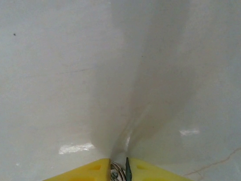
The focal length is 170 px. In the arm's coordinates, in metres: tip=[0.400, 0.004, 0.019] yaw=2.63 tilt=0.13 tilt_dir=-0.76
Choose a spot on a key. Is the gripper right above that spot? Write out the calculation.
Key: at (116, 176)
Where the gripper would land: (119, 163)
Error right in the picture ≈ -0.002 m
Error up in the picture ≈ -0.009 m
Picture right, in the arm's axes = (cos(yaw), sin(yaw)) = (cos(2.63), sin(2.63)) = (-0.872, 0.490)
Picture up, in the arm's axes = (-sin(yaw), cos(yaw)) = (-0.490, -0.872)
Move = error right × picture right + error up × picture up = -0.002 × (-0.872, 0.490) + (-0.009) × (-0.490, -0.872) = (0.006, 0.007) m
Goal = tip + move = (0.400, 0.004) + (0.006, 0.007) = (0.406, 0.011) m
Distance to move = √(0.006² + 0.007²) = 0.009 m
Lined up (within 0.02 m)? 0.009 < 0.02, so yes
